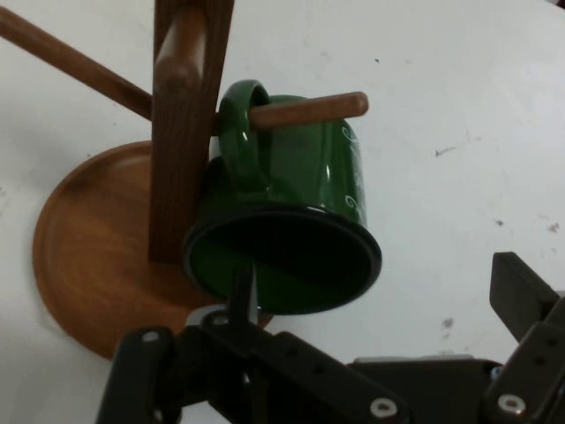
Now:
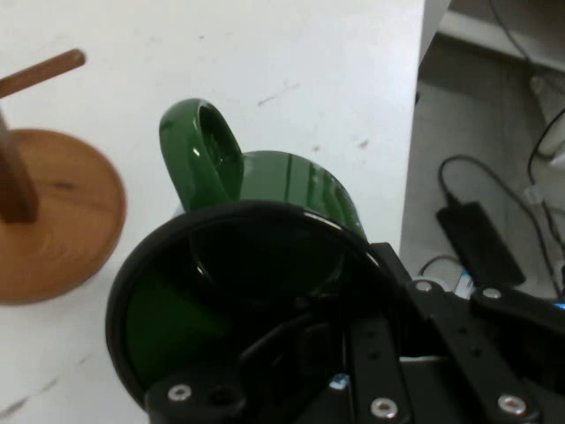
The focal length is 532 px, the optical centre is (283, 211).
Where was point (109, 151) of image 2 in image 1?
hidden
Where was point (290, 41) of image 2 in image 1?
[473, 83]
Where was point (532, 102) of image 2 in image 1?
out of view
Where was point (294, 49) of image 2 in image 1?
[477, 92]
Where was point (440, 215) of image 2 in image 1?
hidden
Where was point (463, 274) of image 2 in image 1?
hidden
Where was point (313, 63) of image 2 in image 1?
[498, 114]
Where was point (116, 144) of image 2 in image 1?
hidden
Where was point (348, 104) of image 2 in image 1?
[536, 173]
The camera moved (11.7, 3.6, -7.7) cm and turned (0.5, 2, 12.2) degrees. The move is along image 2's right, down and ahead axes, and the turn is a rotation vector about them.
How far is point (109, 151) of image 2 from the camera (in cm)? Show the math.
Same point in image 1: hidden, so can't triangulate
Depth by eye ≈ 45.2 cm
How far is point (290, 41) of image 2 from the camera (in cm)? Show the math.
Same point in image 1: (473, 83)
Lens distortion: small
Without the rotation = (473, 83) rotated by (-0.5, -2, -12.2) degrees = (422, 54)
Disparity in x = 422 - 290 = 132 px
Pixels from centre = 422 - 283 = 139 px
Depth = (focal length × move right - pixels from centre × move ahead) / disparity = (532 × 11.7 - 139 × (-7.7)) / 132 = (6224.4 - (-1070.3)) / 132 = 7294.7 / 132 = 55.3 cm
